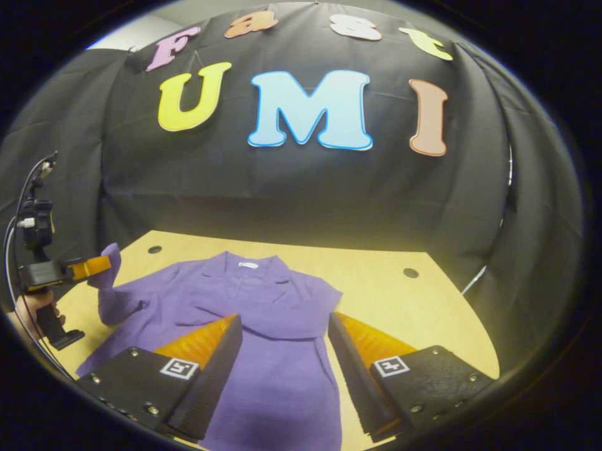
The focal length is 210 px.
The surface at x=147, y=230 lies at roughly 68.5 cm from the camera.
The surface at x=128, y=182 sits 60.0 cm from the camera.
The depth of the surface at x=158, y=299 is 34.0 cm.
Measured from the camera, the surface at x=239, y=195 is 60.3 cm away.
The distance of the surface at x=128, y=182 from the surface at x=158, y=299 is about 62.7 cm.
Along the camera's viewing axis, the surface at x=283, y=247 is 65.4 cm out.
